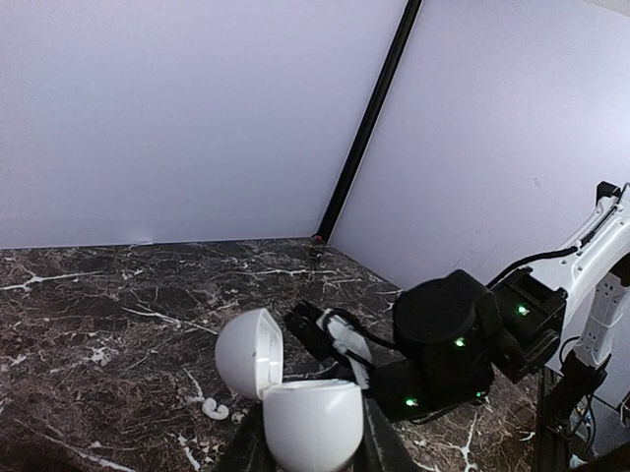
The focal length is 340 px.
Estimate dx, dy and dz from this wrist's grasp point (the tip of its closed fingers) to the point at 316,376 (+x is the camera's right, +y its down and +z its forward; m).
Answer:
(0.010, 0.124, 0.317)

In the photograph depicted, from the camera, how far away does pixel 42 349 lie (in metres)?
0.262

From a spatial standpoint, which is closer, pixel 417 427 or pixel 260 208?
pixel 417 427

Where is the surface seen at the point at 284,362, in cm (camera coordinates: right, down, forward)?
(-2.8, 16.1, 41.4)

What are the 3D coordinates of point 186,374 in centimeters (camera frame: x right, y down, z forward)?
(-13.1, 14.9, 33.2)

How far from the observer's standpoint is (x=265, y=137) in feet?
2.321

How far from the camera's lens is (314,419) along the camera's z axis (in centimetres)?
6.4

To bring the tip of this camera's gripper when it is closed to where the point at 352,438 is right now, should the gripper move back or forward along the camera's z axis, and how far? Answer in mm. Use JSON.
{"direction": "back", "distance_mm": 27}

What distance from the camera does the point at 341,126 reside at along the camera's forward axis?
2.896 ft

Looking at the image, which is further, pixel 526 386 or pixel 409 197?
pixel 409 197

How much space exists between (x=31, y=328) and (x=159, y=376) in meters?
0.159

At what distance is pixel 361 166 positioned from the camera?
98.3 centimetres

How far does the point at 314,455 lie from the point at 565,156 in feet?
2.865

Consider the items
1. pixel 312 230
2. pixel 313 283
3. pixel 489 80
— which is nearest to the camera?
pixel 313 283

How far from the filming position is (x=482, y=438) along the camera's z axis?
0.370m

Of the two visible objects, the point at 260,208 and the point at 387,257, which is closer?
the point at 260,208

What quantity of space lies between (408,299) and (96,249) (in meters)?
0.481

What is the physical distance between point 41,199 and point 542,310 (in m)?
0.641

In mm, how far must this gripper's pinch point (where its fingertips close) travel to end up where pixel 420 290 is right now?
166

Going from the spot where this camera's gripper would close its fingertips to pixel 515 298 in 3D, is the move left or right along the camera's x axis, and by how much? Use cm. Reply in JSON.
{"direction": "right", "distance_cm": 18.0}

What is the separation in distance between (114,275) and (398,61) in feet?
3.025

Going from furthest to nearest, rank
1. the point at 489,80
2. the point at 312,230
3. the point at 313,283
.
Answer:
the point at 312,230, the point at 489,80, the point at 313,283

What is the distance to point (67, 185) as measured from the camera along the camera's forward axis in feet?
1.419

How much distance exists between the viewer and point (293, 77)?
68.1 cm

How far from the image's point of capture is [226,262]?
24.55 inches

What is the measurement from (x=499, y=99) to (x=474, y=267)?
0.441m

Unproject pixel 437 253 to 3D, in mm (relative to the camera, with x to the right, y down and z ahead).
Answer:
(345, 41, 847)
